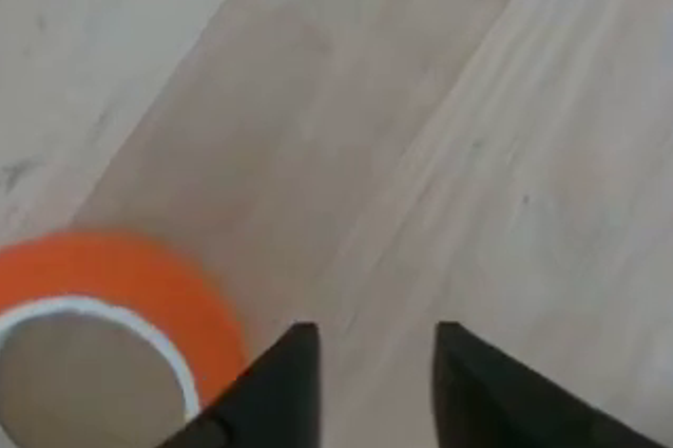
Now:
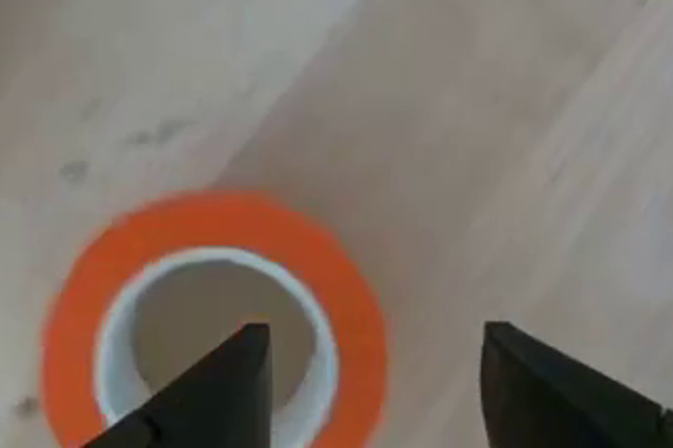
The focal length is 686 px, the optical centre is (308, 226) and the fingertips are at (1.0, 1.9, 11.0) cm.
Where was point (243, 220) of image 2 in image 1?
[98, 264]
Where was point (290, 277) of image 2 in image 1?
[146, 326]
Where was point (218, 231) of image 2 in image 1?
[69, 278]
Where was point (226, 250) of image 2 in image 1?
[77, 299]
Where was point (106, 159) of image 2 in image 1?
out of view
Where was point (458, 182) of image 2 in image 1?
[326, 206]
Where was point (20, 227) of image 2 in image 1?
out of view
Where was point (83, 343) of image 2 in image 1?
out of view
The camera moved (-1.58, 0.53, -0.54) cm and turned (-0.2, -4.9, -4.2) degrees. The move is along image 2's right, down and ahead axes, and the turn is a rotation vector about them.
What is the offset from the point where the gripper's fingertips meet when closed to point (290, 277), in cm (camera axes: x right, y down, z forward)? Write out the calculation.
Same point in image 1: (146, 326)
Lens distortion: small
Corrected for the turn = (146, 326) rotated by (0.2, 4.9, 4.2) degrees = (200, 312)
Parallax in x = 200 - 290 = -90 px
Pixels from centre = 200 - 308 = -108 px
Depth = (focal length × move right - pixels from centre × move ahead) / parallax = (686 × (-1.58) - (-108) × (-0.54)) / (-90) = (-1083.88 - 58.32) / (-90) = -1142.2 / (-90) = 12.7 cm
Right of the camera = (x - centre x) × depth / focal length = (290 - 308) × 12.7 / 686 = -0.3 cm
Down from the camera = (y - centre y) × depth / focal length = (277 - 226) × 12.7 / 686 = 0.9 cm
From the fingertips = (right, down, depth) - fingertips = (-0.3, 0.9, 12.7) - (1.0, 1.9, 11.0) = (-1.3, -1.0, 1.7) cm
Between the fingers? no
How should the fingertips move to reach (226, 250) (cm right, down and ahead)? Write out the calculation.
Same point in image 1: (77, 299)
Lens distortion: small
Corrected for the turn = (77, 299) rotated by (0.2, 4.9, 4.2) degrees = (136, 280)
Parallax in x = 136 - 226 = -90 px
Pixels from centre = 136 - 308 = -172 px
Depth = (focal length × move right - pixels from centre × move ahead) / parallax = (686 × (-1.58) - (-172) × (-0.54)) / (-90) = (-1083.88 - 92.88) / (-90) = -1176.76 / (-90) = 13.1 cm
Right of the camera = (x - centre x) × depth / focal length = (226 - 308) × 13.1 / 686 = -1.6 cm
Down from the camera = (y - centre y) × depth / focal length = (250 - 226) × 13.1 / 686 = 0.5 cm
From the fingertips = (right, down, depth) - fingertips = (-1.6, 0.5, 13.1) - (1.0, 1.9, 11.0) = (-2.6, -1.4, 2.1) cm
Between the fingers? no
